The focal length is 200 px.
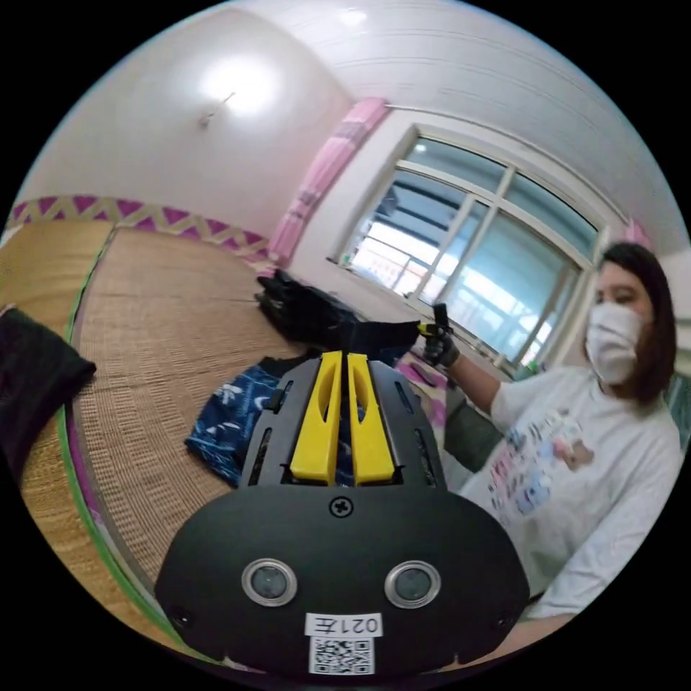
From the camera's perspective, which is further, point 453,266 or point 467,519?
point 453,266

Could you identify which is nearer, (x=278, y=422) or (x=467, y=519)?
(x=467, y=519)

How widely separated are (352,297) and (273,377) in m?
1.398

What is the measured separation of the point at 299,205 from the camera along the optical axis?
5.474ft

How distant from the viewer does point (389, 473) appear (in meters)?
0.061

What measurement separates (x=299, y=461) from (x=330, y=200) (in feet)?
7.510

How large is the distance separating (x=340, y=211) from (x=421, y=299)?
1.149m

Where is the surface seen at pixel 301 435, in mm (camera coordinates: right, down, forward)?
(-18, 32, 73)

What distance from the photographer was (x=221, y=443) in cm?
23.7

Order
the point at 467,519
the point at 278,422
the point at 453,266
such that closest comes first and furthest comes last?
the point at 467,519, the point at 278,422, the point at 453,266

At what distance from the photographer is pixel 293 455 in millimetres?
66

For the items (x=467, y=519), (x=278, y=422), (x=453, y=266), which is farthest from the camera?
(x=453, y=266)

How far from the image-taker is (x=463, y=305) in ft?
5.042

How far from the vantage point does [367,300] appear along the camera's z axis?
65.72 inches

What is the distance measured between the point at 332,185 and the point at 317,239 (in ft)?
2.116

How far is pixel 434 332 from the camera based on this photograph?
1.659 ft

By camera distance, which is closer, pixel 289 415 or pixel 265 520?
pixel 265 520

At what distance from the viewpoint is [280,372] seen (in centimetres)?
46.9

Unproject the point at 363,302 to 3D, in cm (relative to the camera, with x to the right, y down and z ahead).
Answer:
(11.8, -41.6, 168.4)

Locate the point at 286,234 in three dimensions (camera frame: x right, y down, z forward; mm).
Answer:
(-625, -1179, 1788)

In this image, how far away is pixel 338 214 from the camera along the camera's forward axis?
170.7cm

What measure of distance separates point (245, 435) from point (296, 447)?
26.1cm

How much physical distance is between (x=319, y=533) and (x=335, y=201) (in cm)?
226.9
